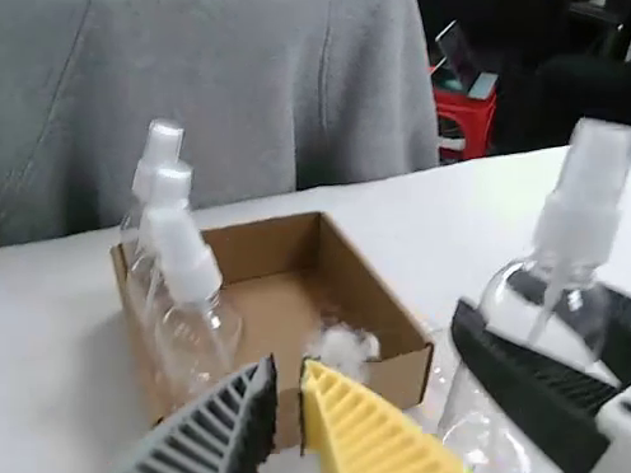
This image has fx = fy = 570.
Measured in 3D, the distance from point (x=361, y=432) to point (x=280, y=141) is 0.442 m.
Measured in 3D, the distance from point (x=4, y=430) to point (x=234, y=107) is 0.295 m.
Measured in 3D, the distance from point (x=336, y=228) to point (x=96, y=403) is 0.198 m.
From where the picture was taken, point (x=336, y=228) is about 0.424 m away.
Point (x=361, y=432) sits 0.106 m from the camera.
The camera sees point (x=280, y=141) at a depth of 0.529 m.
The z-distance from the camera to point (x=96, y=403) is 0.348 m.
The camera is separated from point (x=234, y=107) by 0.491 m.
